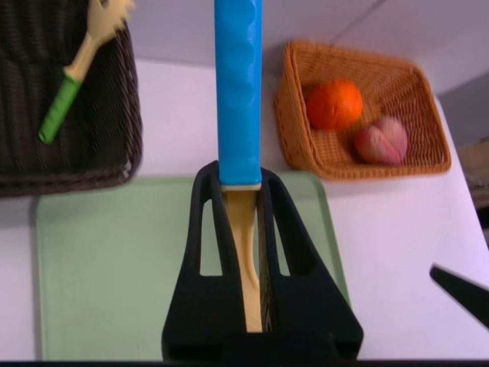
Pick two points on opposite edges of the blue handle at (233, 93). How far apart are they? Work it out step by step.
Actual size ≈ 1.3 cm
Endpoints: (217, 93), (260, 93)
Apparent size = 260 − 217 = 43 px
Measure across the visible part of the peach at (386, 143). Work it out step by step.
Actual size ≈ 7.3 cm
Endpoints: (363, 158), (405, 132)
Apparent size = √((405 − 363)² + (158 − 132)²) = 49 px
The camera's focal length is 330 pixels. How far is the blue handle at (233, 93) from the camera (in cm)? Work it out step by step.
Depth = focal length × actual size ÷ apparent size = 330 × 1.3 ÷ 43 = 10.0 cm
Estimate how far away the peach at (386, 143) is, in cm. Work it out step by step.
Depth = focal length × actual size ÷ apparent size = 330 × 7.3 ÷ 49 = 49.2 cm
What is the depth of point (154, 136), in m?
0.420
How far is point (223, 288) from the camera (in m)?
0.077
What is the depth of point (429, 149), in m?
0.532
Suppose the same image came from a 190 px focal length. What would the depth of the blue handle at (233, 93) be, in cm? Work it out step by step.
Depth = focal length × actual size ÷ apparent size = 190 × 1.3 ÷ 43 = 5.7 cm
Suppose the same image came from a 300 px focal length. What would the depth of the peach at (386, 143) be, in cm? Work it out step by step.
Depth = focal length × actual size ÷ apparent size = 300 × 7.3 ÷ 49 = 44.7 cm
